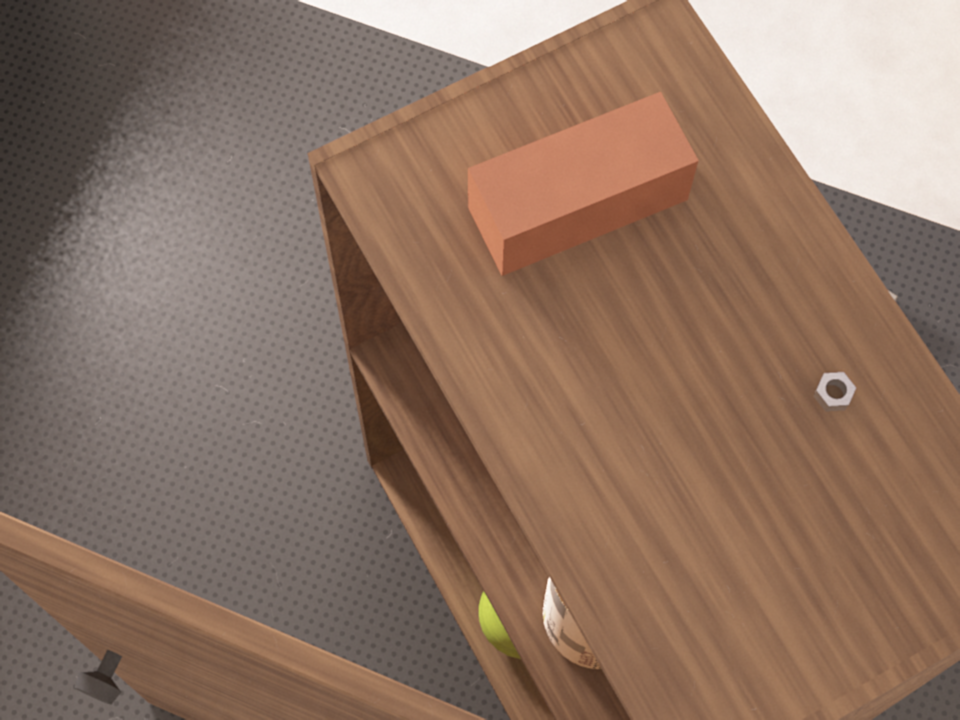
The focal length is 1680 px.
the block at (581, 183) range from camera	783 mm
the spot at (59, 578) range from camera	785 mm
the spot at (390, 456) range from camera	1313 mm
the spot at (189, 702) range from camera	1104 mm
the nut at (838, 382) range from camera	788 mm
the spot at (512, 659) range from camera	1257 mm
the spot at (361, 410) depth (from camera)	1185 mm
